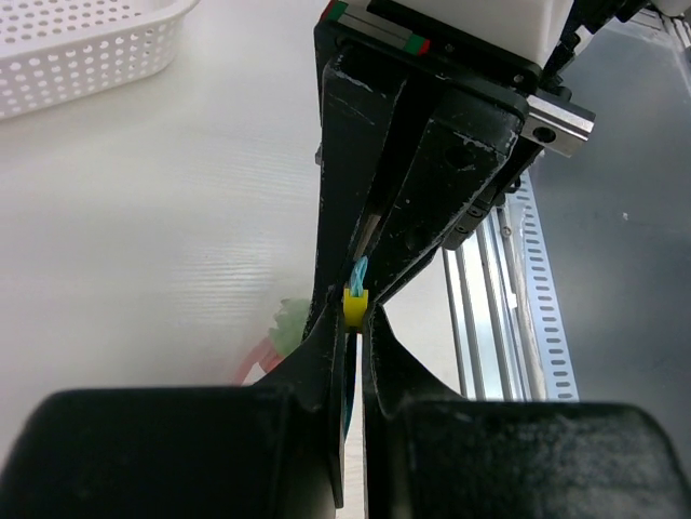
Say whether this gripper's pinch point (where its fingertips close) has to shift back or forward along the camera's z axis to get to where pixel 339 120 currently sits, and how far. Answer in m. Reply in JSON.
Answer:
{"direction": "back", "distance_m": 0.033}

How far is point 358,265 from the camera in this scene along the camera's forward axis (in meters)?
0.14

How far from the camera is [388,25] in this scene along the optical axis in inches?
4.27

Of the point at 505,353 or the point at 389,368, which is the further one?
the point at 505,353

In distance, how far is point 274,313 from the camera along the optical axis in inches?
13.66

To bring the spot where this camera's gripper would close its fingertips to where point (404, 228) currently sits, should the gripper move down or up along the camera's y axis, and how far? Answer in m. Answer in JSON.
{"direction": "up", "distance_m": 0.029}

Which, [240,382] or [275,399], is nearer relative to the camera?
[275,399]

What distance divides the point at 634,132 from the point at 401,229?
64.1 centimetres

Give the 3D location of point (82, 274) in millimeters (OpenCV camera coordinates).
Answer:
(-198, 10, 308)

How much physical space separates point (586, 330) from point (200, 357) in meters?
0.39

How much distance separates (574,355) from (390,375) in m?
0.42

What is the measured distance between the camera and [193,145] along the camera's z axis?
1.224ft

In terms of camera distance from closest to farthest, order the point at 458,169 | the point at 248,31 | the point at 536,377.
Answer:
1. the point at 458,169
2. the point at 536,377
3. the point at 248,31

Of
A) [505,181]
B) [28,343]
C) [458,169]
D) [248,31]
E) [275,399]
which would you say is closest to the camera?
[275,399]

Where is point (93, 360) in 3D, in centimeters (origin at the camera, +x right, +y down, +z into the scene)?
(-18.0, 7.0, 29.2)

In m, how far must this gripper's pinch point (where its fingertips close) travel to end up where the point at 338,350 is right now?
0.05

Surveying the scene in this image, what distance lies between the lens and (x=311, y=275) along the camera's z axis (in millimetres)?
369

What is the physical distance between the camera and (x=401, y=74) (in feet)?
0.34

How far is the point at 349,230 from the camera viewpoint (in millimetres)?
139

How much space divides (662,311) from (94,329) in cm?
59.0

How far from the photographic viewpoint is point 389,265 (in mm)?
140

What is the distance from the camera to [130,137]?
1.167ft

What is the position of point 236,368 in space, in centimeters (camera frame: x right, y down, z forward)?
(-8.7, 8.3, 32.3)

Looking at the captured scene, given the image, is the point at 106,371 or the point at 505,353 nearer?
the point at 106,371

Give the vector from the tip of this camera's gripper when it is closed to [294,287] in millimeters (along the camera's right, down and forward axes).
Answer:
(-49, 4, 211)

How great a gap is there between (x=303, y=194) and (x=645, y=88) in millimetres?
609

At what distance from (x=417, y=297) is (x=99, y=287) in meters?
0.26
